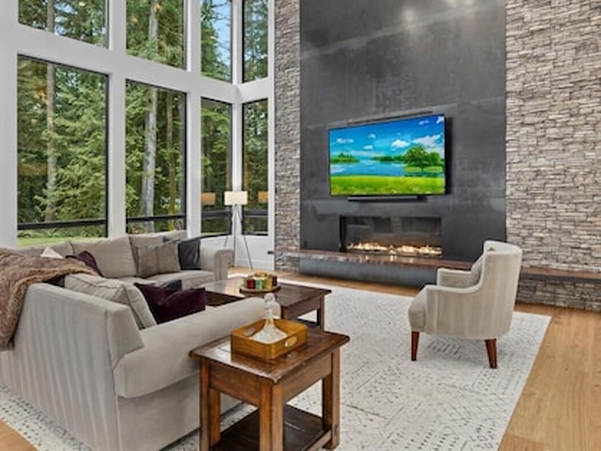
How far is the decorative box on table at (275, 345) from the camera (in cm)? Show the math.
Edges: (229, 337), (307, 337)
Actual span ≈ 34.2 cm
Span in the image = 307 − 229 = 78 px
Focal length ≈ 430 px
Depth = focal length × actual span / span in the image = 430 × 34.2 / 78 = 188.5 cm
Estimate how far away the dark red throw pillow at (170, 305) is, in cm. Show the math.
Edges: (134, 285), (204, 290)
Actual span ≈ 37.1 cm
Span in the image = √((204 − 134)² + (290 − 285)²) = 70 px
Depth = focal length × actual span / span in the image = 430 × 37.1 / 70 = 227.9 cm
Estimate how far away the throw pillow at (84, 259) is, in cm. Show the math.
Edges: (67, 255), (102, 275)
Actual span ≈ 35.8 cm
Span in the image = √((102 − 67)² + (275 − 255)²) = 40 px
Depth = focal length × actual span / span in the image = 430 × 35.8 / 40 = 384.8 cm
